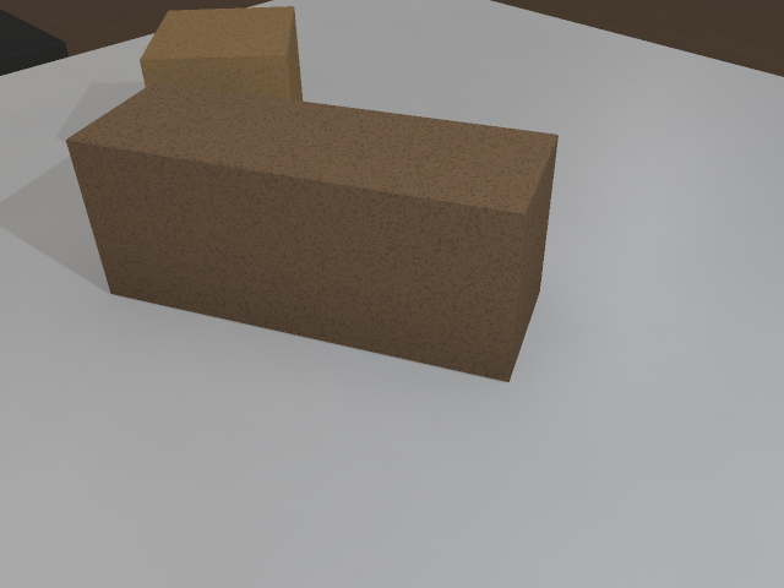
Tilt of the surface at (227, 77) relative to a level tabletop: 90 deg
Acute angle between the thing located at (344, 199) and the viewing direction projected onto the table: 70 deg
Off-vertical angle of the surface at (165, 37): 90 deg
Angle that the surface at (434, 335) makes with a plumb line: 0 deg
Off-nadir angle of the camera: 53 deg
